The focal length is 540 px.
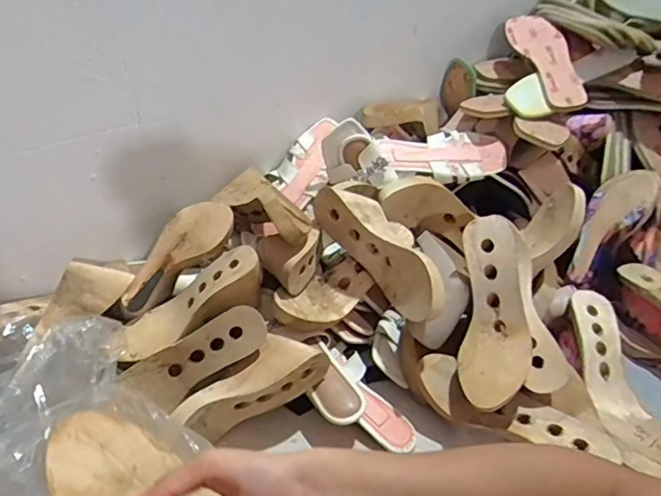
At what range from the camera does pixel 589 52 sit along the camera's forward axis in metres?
0.96

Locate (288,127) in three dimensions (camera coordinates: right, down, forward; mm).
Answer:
(-69, -193, 864)

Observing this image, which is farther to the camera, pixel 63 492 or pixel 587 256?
pixel 587 256

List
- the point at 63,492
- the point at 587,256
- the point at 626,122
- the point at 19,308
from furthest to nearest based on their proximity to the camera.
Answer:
the point at 626,122
the point at 587,256
the point at 19,308
the point at 63,492

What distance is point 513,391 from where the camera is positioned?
0.64 metres

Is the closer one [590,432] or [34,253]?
[590,432]

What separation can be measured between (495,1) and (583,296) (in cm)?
50.9

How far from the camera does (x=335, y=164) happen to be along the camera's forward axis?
2.738 ft

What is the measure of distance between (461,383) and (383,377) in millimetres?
113

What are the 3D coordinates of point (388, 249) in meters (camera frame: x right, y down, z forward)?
(0.075, 0.001, 0.711)

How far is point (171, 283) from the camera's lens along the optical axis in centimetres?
74.8

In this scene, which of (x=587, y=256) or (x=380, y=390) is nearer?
(x=380, y=390)

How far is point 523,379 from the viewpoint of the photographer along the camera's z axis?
25.62 inches

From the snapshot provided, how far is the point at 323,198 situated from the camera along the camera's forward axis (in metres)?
0.74

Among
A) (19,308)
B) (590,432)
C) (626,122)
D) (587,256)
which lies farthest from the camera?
(626,122)

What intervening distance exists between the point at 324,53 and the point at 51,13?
1.304 feet

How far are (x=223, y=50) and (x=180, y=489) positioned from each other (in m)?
0.59

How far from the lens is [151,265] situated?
727 millimetres

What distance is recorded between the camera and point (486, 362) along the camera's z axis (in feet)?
2.16

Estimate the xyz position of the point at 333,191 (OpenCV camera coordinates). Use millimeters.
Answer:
(3, -75, 724)

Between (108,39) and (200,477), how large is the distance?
52.7 cm

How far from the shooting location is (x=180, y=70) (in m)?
0.71

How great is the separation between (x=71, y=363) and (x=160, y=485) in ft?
1.07
